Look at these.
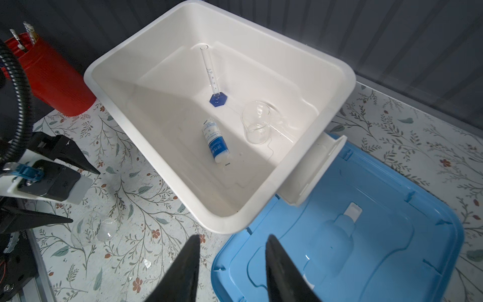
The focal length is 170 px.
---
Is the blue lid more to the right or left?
Right
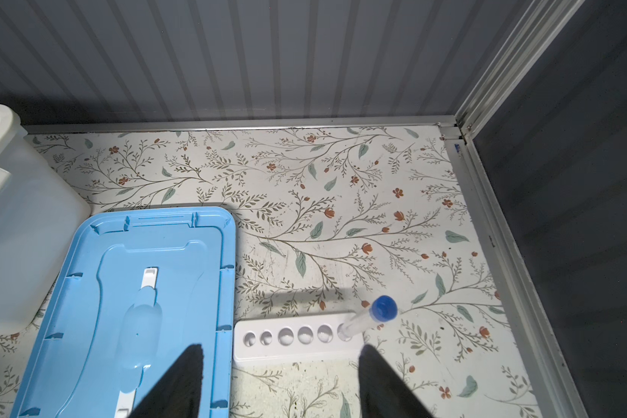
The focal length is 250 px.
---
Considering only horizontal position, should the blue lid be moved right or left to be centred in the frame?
Right
